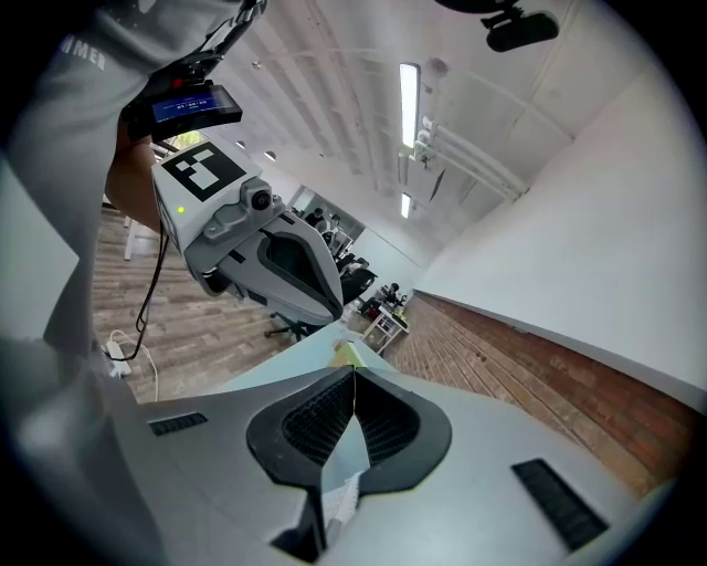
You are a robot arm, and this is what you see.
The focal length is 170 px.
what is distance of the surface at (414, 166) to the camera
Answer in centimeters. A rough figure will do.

204 cm

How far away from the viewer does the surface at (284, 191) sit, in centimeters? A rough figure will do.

470 cm

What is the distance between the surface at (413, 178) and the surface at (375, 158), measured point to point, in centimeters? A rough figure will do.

158 cm

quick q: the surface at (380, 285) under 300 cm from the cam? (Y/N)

N

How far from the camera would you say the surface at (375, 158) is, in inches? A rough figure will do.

129 in

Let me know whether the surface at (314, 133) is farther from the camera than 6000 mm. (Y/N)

N

